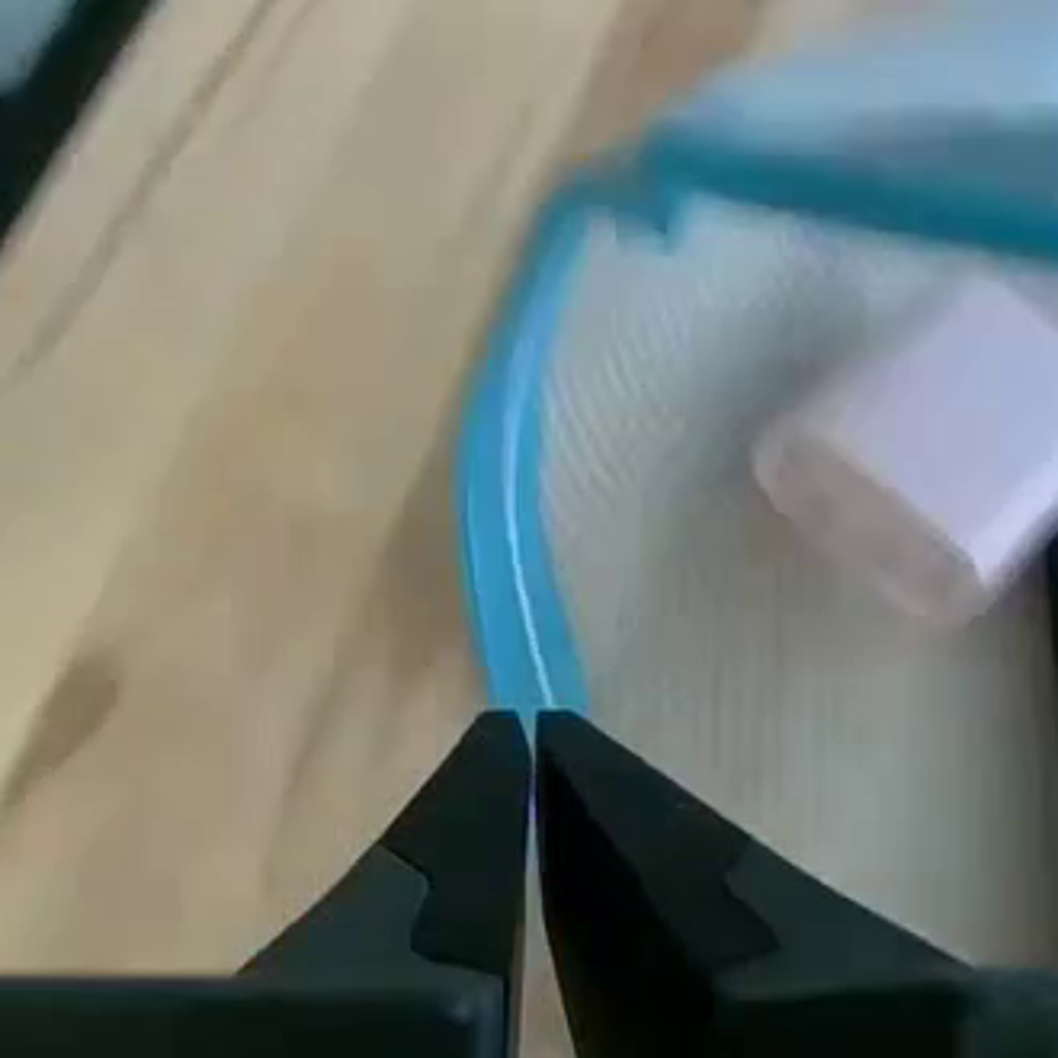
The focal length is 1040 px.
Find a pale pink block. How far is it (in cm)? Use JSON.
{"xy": [944, 447], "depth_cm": 17.5}
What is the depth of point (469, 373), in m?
0.198
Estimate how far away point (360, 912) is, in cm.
6.4
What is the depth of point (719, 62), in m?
0.220
